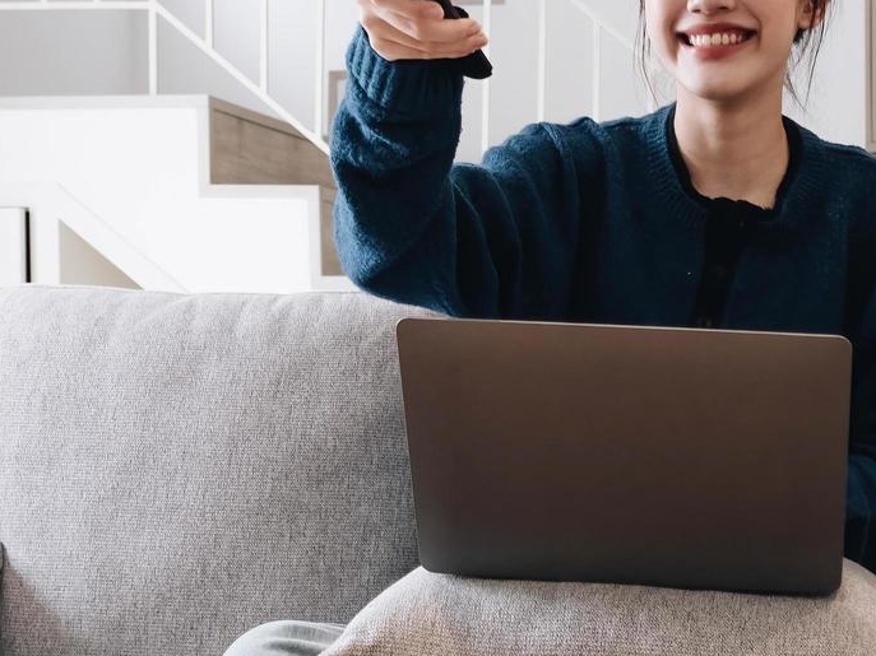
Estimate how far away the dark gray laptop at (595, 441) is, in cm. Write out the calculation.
Edge pixels: (407, 446), (846, 467)
Real span ≈ 30.9 cm
Apparent span = √((846 - 407)² + (467 - 446)²) = 440 px
Focal length ≈ 1500 px
Depth = focal length × real span / apparent span = 1500 × 30.9 / 440 = 105.3 cm
